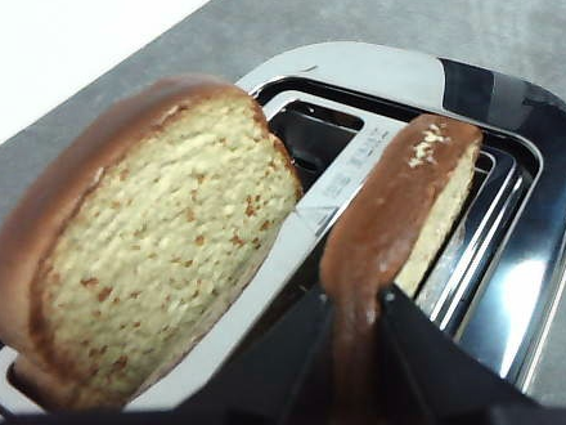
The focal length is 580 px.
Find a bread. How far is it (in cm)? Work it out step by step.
Position in the image: (121, 255)
Opposite edges: (19, 353), (264, 116)
Apparent size = sqrt((264 - 19)^2 + (353 - 116)^2) = 341 px
Real size: about 10.1 cm
Distance = focal length * real size / apparent size = 580 * 10.1 / 341 = 17.2 cm
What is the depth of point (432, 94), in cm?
24.1
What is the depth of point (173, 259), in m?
0.180
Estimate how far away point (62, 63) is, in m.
0.582
